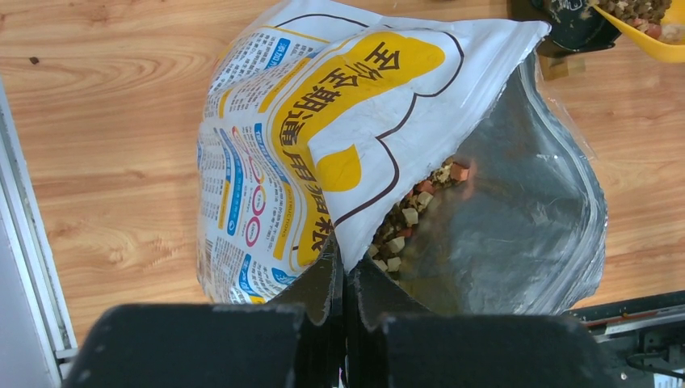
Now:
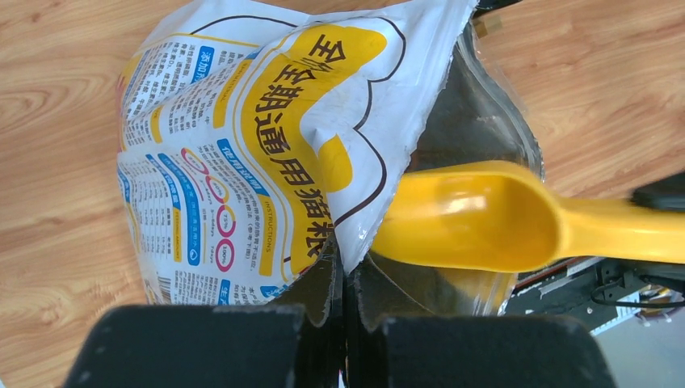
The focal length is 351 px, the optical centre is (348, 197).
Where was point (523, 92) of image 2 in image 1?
[593, 138]
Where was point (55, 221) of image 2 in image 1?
[138, 175]
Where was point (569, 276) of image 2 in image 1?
[608, 334]
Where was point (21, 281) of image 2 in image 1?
[101, 221]
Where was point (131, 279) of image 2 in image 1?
[188, 240]
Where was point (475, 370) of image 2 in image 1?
on the gripper
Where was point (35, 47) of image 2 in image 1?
[158, 23]
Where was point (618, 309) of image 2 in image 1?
[657, 383]
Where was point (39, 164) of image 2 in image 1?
[137, 123]
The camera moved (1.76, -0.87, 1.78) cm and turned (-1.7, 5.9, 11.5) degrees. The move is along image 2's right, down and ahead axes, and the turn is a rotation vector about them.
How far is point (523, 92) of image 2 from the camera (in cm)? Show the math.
Same point in image 1: (593, 138)
Lens distortion: small
Without the rotation = (593, 138) rotated by (1.7, -5.9, -11.5) degrees = (528, 89)
Disparity in x = 528 - 523 = 5 px, too small to triangulate
Depth by eye ≈ 45.0 cm
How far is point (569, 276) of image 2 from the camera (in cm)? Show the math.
Same point in image 1: (608, 334)
Lens distortion: small
Without the rotation = (608, 334) rotated by (1.7, -5.9, -11.5) degrees = (573, 267)
Disparity in y = 267 - 276 = -9 px, too small to triangulate
Depth by eye ≈ 51.8 cm
